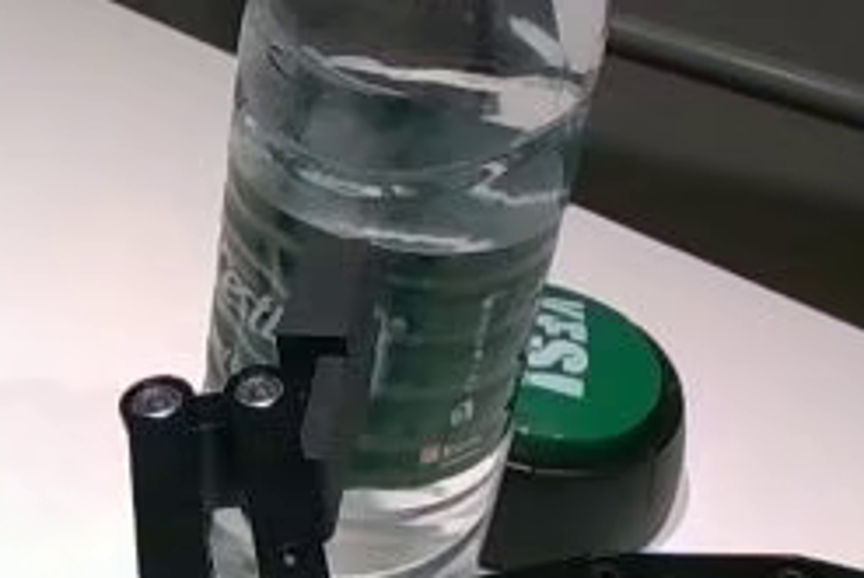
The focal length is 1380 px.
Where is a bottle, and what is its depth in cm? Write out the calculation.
Position in the image: (418, 47)
Opposite edges: (243, 23), (587, 103)
Span in pixels = √((587 - 243)² + (103 - 23)²) = 353 px
Actual span ≈ 5.9 cm
Distance from the camera = focal length · actual span / span in pixels = 1380 · 5.9 / 353 = 23.1 cm
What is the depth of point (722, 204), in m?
0.99
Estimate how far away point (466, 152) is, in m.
0.23
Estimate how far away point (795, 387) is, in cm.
42.8
